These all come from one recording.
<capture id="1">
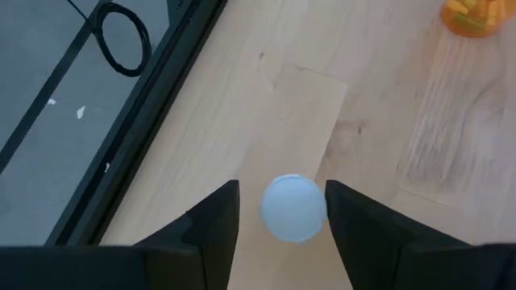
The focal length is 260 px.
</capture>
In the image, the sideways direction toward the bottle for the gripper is right.
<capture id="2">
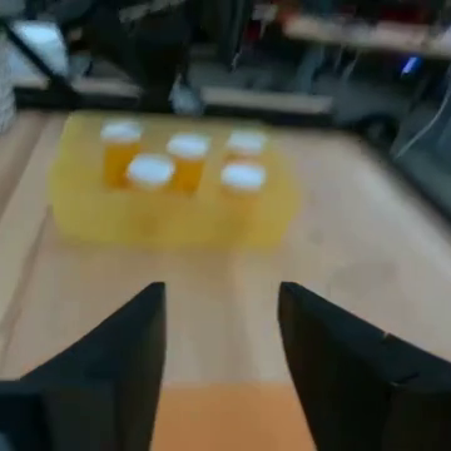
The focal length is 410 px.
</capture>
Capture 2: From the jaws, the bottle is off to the left as seen in the photo.
